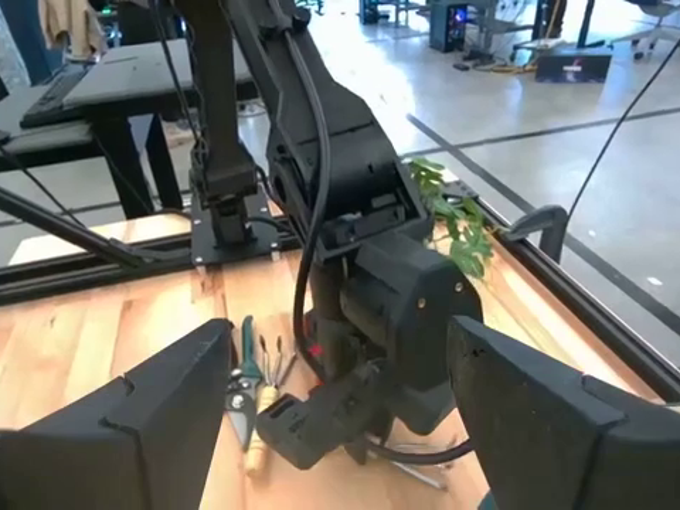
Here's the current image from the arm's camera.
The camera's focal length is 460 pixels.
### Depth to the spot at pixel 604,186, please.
roughly 251.8 centimetres

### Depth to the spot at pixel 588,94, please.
roughly 364.6 centimetres

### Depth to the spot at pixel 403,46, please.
roughly 528.4 centimetres

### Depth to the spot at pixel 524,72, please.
roughly 418.8 centimetres

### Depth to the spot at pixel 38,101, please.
roughly 111.0 centimetres

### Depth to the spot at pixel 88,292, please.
roughly 60.7 centimetres

